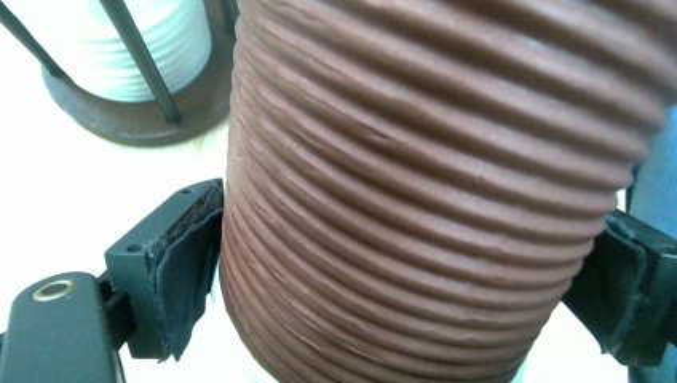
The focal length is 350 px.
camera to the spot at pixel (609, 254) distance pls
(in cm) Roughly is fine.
About 7 centimeters

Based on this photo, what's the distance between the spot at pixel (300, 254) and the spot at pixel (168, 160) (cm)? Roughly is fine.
About 15 centimeters

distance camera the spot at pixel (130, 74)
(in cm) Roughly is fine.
About 16 centimeters

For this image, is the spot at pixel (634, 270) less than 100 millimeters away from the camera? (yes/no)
Yes

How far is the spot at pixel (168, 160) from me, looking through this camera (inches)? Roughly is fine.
About 7 inches

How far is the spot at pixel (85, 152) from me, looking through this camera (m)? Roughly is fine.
About 0.18 meters

